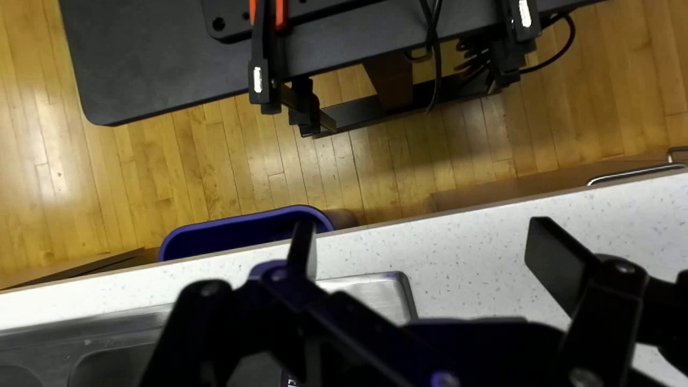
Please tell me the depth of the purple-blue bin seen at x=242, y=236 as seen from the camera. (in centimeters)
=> It's about 82.2 centimeters away.
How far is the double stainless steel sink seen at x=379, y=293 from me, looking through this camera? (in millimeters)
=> Approximately 369 millimeters.
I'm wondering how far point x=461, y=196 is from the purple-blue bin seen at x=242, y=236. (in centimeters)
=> Approximately 60.1 centimeters.
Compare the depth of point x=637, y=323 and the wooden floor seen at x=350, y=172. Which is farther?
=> Looks like the wooden floor seen at x=350, y=172.
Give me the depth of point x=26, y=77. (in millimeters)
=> It's about 1439 millimeters away.
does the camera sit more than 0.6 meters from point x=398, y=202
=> yes
